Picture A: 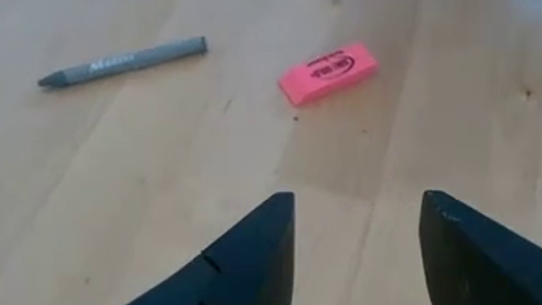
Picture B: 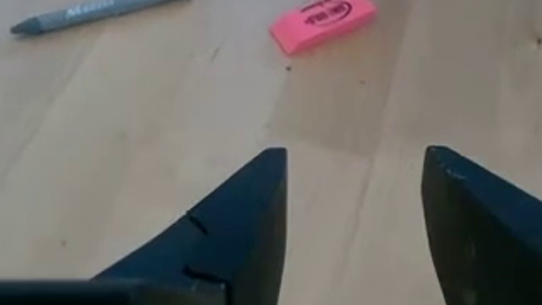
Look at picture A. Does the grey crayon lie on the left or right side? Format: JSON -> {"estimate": "left"}
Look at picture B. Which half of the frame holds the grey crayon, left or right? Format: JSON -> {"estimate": "left"}
